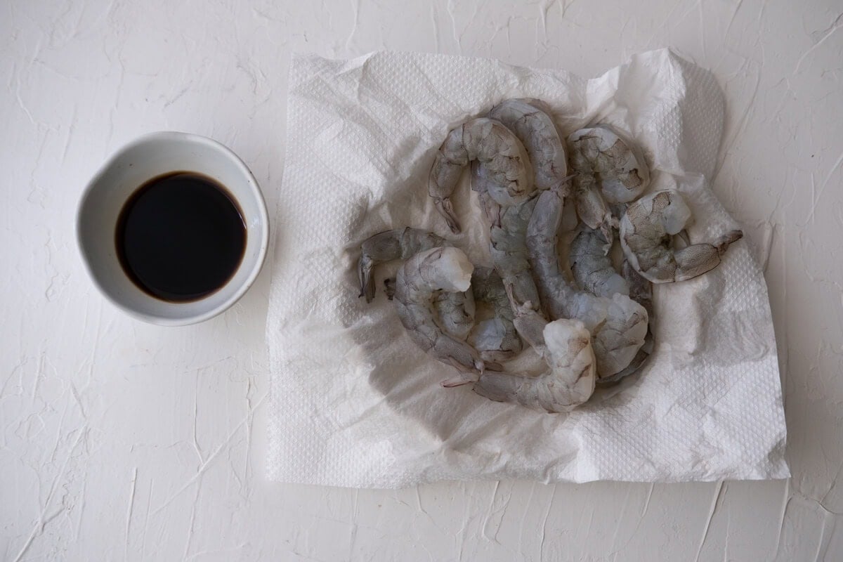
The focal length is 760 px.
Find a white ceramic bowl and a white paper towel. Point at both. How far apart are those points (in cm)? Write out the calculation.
White ceramic bowl: at (135, 176), depth ≈ 35.9 cm
White paper towel: at (397, 386), depth ≈ 38.9 cm
Offset across the image ≈ 16.1 cm
Depth offset = 38.9 - 35.9 = 3.0 cm
Straight-line distance = √(offset across the image² + depth offset²) = √(16.1² + 3.0²) = 16.4 cm
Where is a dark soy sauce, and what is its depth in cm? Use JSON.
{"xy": [180, 236], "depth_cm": 36.7}
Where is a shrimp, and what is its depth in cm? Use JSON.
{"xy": [577, 304], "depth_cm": 38.3}
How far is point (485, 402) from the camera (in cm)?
39.6
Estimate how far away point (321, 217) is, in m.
0.383
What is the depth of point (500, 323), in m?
0.394
